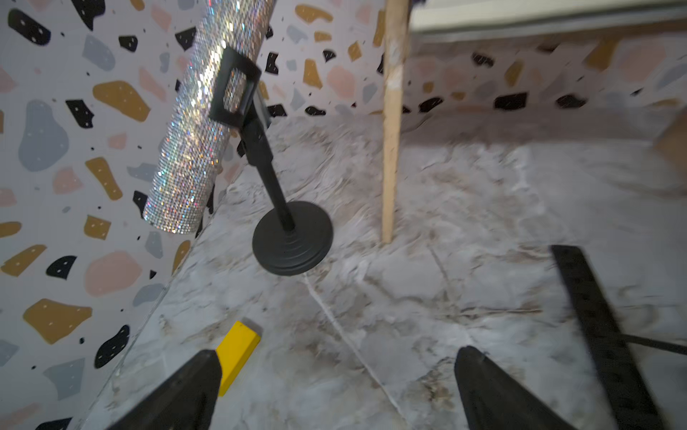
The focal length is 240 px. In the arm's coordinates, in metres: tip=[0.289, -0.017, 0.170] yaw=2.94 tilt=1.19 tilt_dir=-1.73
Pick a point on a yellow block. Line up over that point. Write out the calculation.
Yellow block: pixel (242, 339)
Going straight down, the gripper lands at: (356, 412)
Error right in the image ≈ -0.118 m
Error up in the image ≈ 0.060 m
Image right, in the arm's axes = (cos(yaw), sin(yaw)) = (cos(2.94), sin(2.94)) = (-0.980, 0.200)
Image up, in the arm's axes = (-sin(yaw), cos(yaw)) = (-0.200, -0.980)
Move = error right × image right + error up × image up = -0.118 × (-0.980, 0.200) + 0.060 × (-0.200, -0.980) = (0.104, -0.082) m
Goal = tip + move = (0.289, -0.017) + (0.104, -0.082) = (0.393, -0.099) m
Length of the move = √(0.104² + (-0.082)²) = 0.132 m
Lined up to begin with (within 0.02 m)? 0.132 ≥ 0.02, so no
